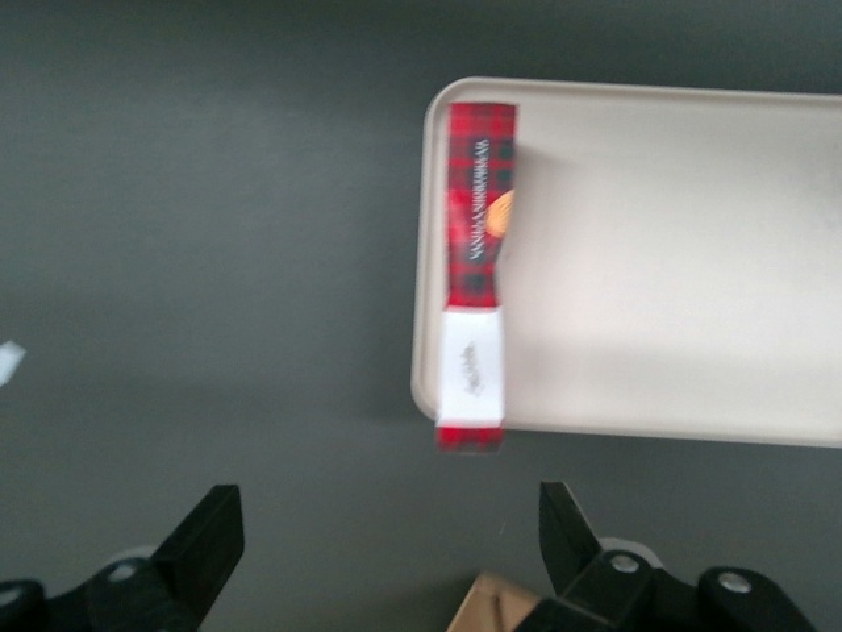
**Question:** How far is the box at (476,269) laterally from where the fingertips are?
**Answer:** right: 45 millimeters

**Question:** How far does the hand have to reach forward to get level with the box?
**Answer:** 159 millimeters

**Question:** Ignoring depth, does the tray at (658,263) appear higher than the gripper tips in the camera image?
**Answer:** yes

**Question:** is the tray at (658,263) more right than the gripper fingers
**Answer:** yes

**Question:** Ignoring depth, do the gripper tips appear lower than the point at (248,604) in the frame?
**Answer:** no

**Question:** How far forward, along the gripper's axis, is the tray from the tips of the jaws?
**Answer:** 251 millimeters

